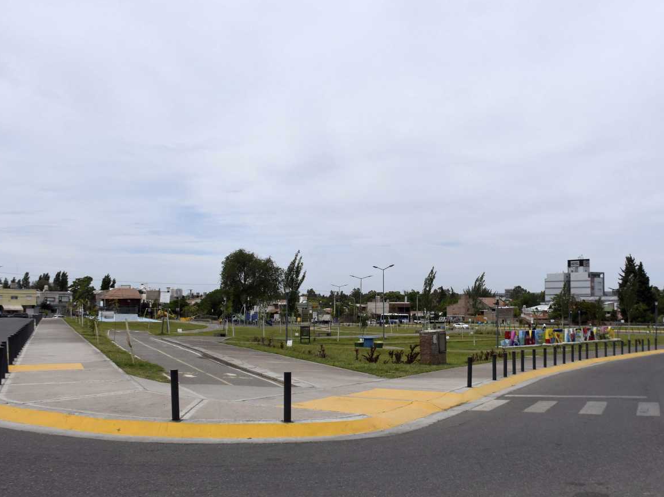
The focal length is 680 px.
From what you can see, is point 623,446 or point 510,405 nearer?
point 623,446

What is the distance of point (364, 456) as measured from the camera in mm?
9698

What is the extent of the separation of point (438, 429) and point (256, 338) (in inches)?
1546

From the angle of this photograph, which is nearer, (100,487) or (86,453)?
(100,487)

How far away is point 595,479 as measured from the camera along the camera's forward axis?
8.18 m

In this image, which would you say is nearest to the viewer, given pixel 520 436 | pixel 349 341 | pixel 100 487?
pixel 100 487

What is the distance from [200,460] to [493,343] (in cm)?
4374

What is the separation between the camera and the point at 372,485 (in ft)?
25.9

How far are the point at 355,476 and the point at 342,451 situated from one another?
1766 millimetres

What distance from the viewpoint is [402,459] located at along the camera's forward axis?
9.41m

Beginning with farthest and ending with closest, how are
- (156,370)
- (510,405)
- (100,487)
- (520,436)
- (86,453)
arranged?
(156,370) > (510,405) > (520,436) > (86,453) > (100,487)

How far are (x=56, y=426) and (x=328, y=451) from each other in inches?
190

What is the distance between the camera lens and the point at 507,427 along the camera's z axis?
12506 millimetres

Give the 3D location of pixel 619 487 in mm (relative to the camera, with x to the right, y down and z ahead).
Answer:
(3397, 2828, 7805)

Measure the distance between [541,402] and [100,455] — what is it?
11349mm

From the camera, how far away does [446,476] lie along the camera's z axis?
8313 millimetres

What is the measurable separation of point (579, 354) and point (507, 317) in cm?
886

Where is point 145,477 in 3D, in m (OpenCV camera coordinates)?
(-2.14, 2.66, 8.12)

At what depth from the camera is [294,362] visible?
28.9 metres

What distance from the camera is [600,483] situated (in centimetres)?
799

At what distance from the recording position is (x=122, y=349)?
3343cm

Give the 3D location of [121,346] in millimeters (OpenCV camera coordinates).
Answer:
(-11465, 5391, 38467)

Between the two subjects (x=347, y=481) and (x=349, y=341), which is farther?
(x=349, y=341)
